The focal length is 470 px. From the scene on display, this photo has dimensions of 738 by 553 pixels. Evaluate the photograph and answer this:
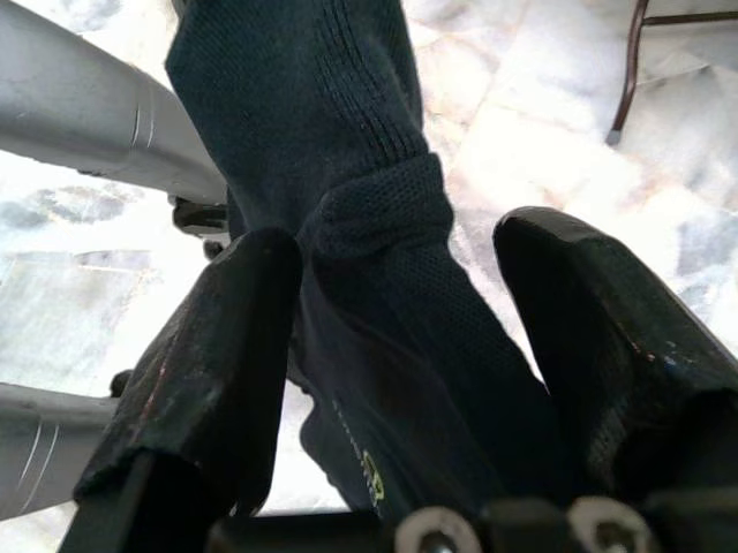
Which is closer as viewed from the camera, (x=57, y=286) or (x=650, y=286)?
(x=650, y=286)

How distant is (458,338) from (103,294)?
0.906 m

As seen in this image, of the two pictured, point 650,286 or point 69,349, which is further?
point 69,349

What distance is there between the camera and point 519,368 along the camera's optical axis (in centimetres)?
7.5

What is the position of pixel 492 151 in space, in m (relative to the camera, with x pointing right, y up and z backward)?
(0.246, 0.234, -0.917)

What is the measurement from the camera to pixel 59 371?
2.638 feet

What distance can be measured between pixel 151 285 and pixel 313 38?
853mm

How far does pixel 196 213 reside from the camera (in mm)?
457

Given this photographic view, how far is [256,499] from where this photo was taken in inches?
2.60

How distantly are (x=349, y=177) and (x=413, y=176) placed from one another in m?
0.011

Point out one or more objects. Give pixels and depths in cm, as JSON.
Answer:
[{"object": "garment", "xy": [382, 232], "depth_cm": 7.9}]

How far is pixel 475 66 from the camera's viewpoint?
96.1cm

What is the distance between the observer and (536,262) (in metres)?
0.080

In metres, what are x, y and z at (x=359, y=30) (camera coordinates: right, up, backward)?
(-0.002, 0.041, -0.079)

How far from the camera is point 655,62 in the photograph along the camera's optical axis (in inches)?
38.03

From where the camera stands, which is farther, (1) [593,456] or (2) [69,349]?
(2) [69,349]

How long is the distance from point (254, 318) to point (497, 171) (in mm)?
908

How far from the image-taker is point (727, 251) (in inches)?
34.73
